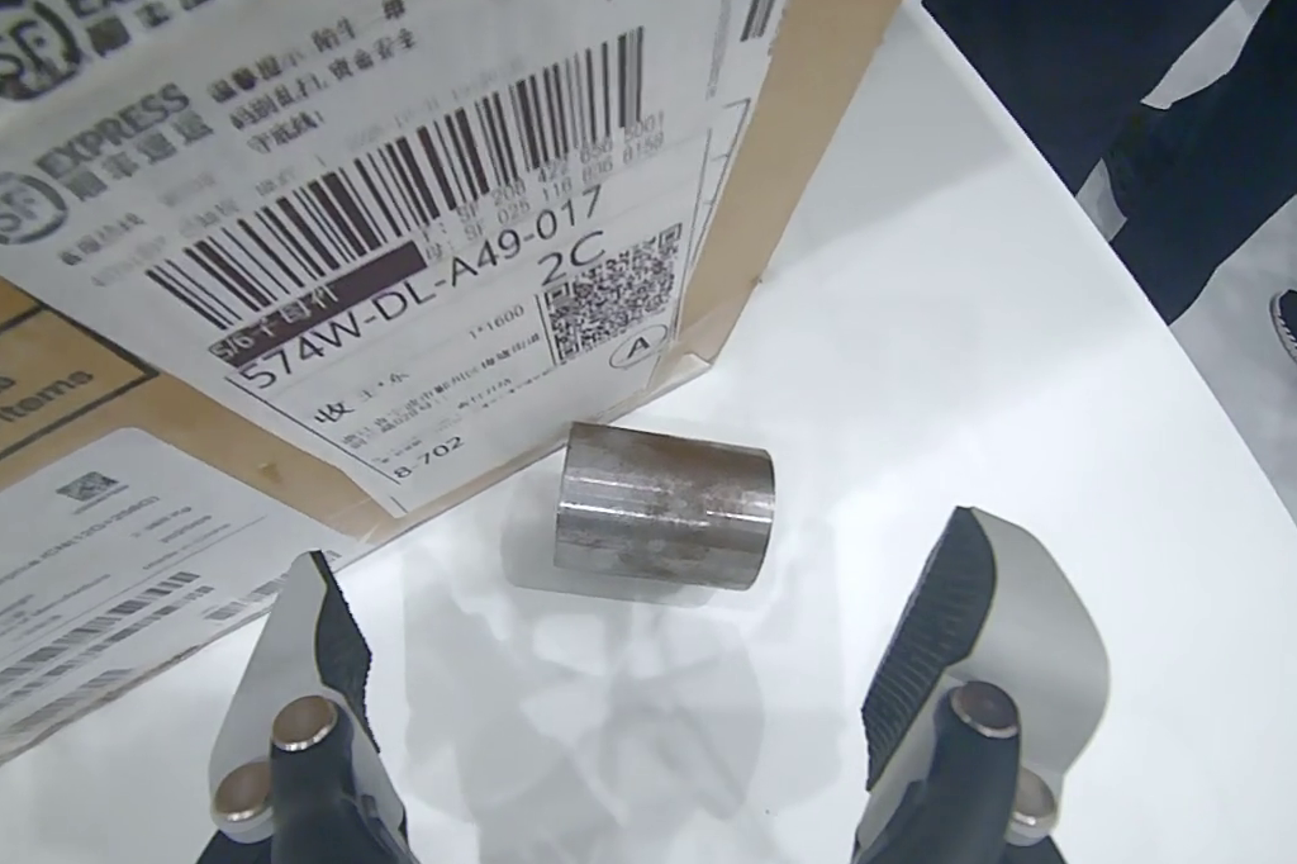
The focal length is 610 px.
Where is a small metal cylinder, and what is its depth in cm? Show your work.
Pixel: (651, 507)
Endpoints: (560, 494), (771, 522)
Apparent span = √((771 − 560)² + (522 − 494)²) = 213 px
Real span ≈ 4.9 cm
Depth = focal length × real span / apparent span = 610 × 4.9 / 213 = 14.0 cm
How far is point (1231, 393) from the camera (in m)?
0.938
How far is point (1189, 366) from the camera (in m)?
0.193
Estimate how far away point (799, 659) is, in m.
0.164
